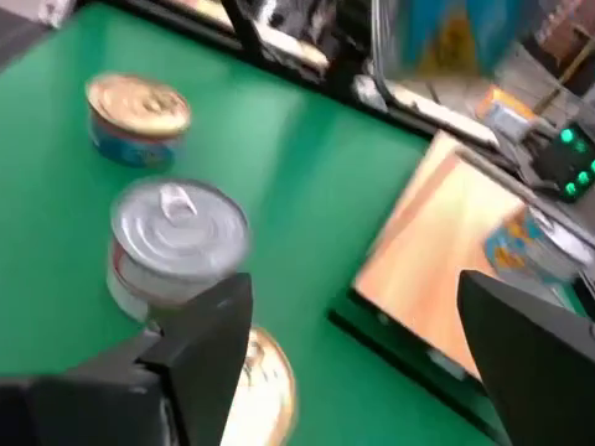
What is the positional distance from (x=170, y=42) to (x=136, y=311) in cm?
44.6

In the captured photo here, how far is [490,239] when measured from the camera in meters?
0.419

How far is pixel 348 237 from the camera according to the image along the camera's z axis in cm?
42.4

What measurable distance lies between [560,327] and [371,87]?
666 mm

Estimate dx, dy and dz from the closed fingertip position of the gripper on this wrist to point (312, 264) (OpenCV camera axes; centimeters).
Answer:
(-0.1, 2.1, 26.8)

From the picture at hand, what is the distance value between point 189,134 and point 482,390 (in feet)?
1.215

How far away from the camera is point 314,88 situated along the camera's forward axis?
638 mm

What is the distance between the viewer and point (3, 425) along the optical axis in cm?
3.7

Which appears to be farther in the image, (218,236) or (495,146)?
(495,146)

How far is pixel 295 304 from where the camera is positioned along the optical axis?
0.337 metres

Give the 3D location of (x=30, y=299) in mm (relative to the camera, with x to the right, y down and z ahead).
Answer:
(-168, 48, 258)

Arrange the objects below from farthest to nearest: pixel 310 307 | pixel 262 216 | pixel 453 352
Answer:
pixel 262 216 > pixel 310 307 > pixel 453 352

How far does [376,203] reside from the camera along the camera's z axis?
488 millimetres

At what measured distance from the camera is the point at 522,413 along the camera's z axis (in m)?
0.078

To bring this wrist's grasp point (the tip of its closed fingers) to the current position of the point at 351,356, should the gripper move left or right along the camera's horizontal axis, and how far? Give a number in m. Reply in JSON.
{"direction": "right", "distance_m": 0.028}

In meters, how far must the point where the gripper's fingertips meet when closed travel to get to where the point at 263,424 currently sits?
0.135

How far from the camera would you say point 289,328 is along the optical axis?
318 millimetres

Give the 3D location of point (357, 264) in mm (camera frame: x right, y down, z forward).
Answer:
(60, 41, 400)

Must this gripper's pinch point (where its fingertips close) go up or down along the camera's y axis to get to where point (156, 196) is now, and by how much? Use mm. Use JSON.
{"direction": "up", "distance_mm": 36}

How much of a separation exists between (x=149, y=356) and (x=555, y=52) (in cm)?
516.1

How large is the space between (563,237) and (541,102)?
4.713 meters

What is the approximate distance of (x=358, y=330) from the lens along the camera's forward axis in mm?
341

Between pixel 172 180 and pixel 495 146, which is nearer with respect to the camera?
pixel 172 180

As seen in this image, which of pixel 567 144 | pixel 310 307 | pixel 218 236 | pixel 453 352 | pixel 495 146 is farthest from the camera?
pixel 567 144

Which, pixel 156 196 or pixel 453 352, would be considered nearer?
pixel 156 196

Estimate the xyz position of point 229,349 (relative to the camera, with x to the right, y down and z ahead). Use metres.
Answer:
(-0.014, 0.027, 0.086)

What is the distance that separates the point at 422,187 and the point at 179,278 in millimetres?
321
